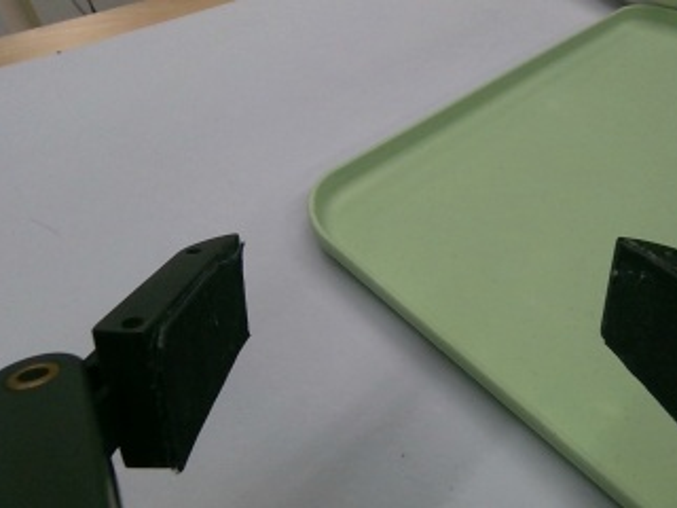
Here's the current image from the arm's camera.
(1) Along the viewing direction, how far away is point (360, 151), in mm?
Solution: 259 mm
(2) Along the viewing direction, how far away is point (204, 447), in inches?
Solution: 6.3 in
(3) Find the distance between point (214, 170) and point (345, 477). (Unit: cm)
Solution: 16.8 cm
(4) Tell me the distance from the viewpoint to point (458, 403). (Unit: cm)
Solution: 16.5 cm
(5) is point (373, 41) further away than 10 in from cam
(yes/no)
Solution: yes
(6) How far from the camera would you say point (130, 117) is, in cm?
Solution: 28.2 cm
